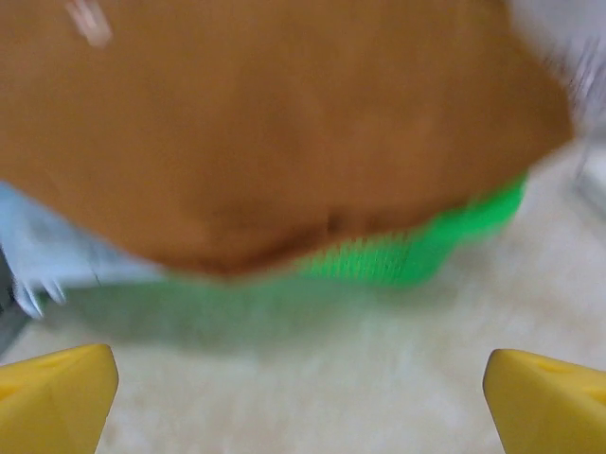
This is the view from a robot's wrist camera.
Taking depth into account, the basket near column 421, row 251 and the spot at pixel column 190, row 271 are 15 cm apart.
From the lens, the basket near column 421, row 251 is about 24 cm away.
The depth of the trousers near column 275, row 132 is 19 cm.
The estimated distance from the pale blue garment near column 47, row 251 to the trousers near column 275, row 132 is 14 cm.
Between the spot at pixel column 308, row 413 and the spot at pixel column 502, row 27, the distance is 26 cm.
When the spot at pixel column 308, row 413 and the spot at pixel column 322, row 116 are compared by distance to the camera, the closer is the spot at pixel column 322, row 116.
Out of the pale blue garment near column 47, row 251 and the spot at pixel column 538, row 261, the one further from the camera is the spot at pixel column 538, row 261.
